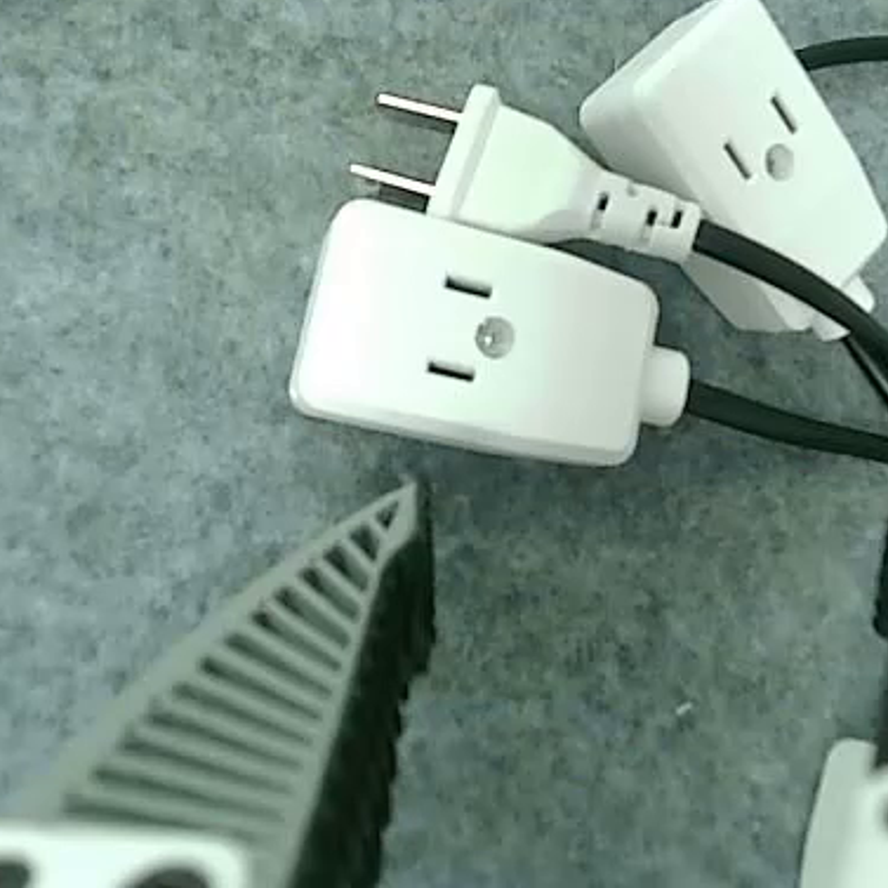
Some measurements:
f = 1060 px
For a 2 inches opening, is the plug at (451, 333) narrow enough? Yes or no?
Yes
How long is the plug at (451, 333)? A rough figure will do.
Probably 2 inches.
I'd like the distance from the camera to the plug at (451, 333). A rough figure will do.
The depth is 6 inches.
